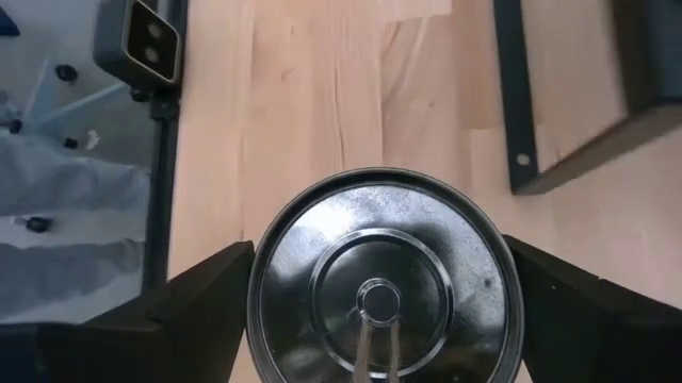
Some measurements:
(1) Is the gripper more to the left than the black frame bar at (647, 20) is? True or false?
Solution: true
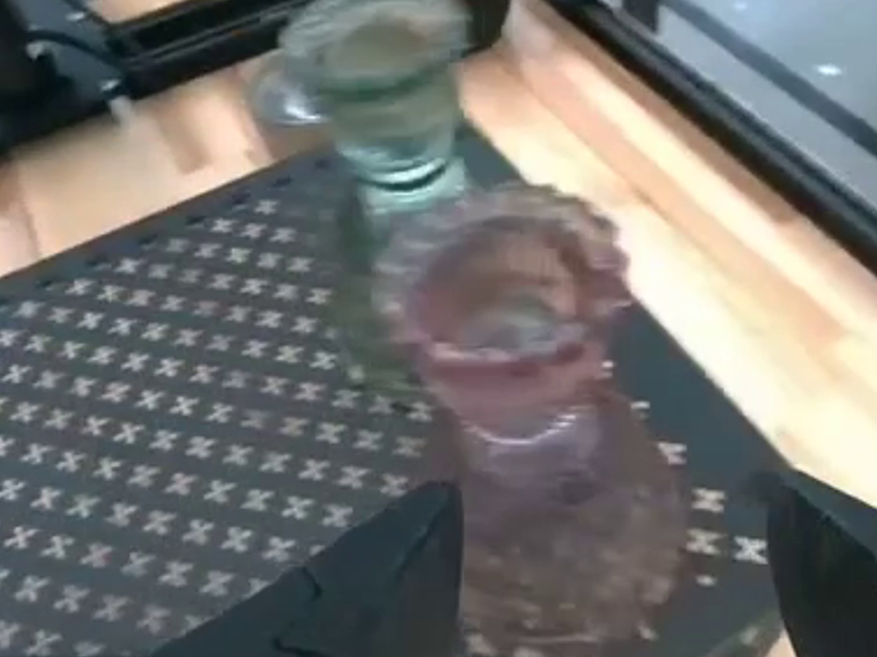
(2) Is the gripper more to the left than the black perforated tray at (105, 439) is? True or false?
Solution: false
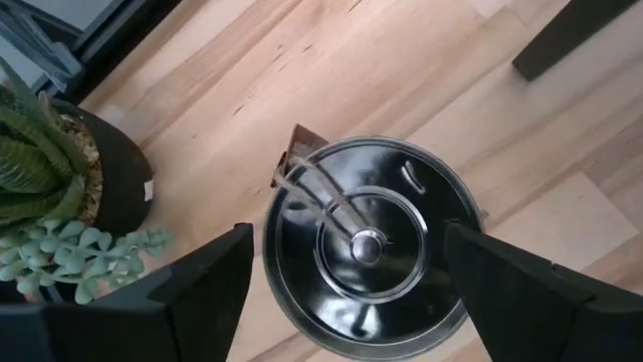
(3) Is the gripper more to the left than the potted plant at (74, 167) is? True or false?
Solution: false
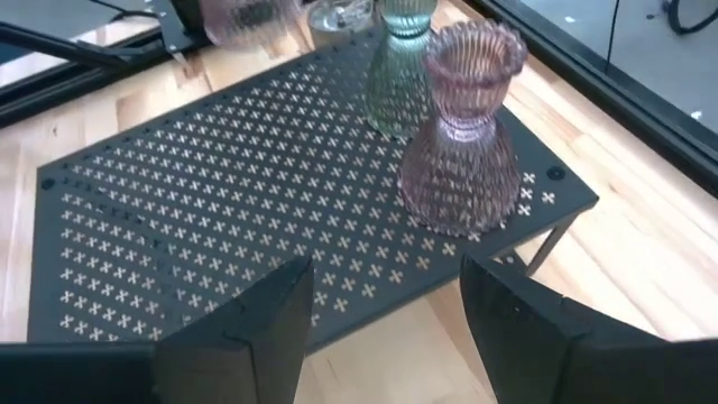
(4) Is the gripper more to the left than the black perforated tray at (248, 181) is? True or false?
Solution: false
